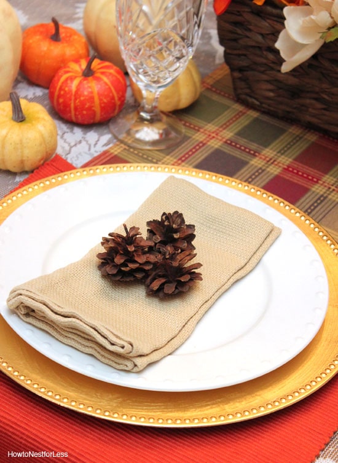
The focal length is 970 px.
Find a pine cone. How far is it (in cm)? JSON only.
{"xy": [126, 255], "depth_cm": 76.1}
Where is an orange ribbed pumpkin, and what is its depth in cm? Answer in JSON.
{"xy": [88, 91], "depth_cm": 102.9}
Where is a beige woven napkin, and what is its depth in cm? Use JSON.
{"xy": [127, 303], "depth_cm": 75.2}
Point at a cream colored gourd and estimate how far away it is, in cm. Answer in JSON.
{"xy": [177, 89], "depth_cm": 106.2}
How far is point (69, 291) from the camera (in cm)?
75.2
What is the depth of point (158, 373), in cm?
71.4
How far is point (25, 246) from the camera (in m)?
0.81
